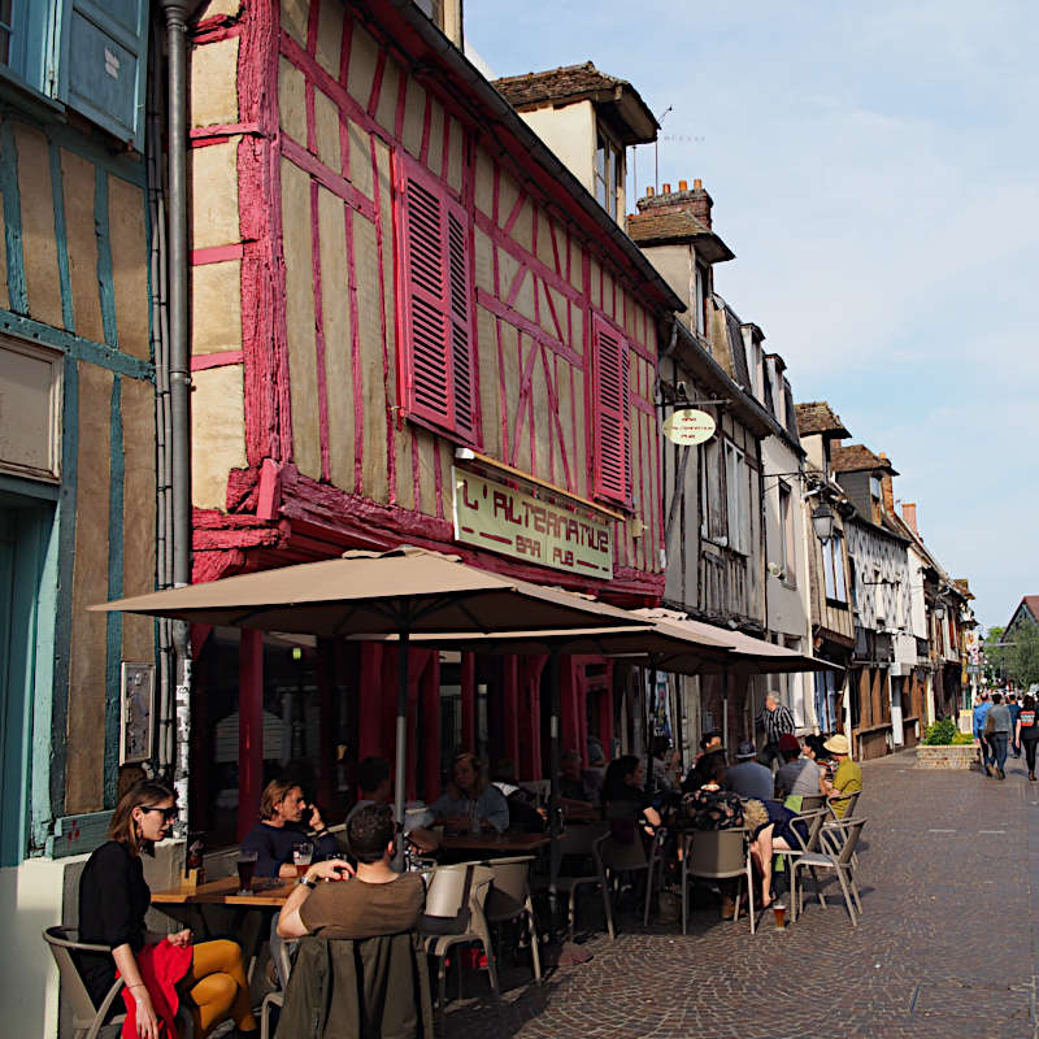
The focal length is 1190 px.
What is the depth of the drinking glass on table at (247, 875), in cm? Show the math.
Opposite edges: (246, 853), (243, 893)
Actual size ≈ 18.1 cm
Apparent size = √((246 - 243)² + (893 - 853)²) = 40 px
Distance from the camera = focal length × actual size / apparent size = 1190 × 18.1 / 40 = 538.5 cm
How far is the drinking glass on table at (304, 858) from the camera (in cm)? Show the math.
Opposite edges: (302, 842), (302, 876)
Actual size ≈ 17.1 cm
Apparent size = 876 - 842 = 34 px
Distance from the camera = focal length × actual size / apparent size = 1190 × 17.1 / 34 = 598.5 cm
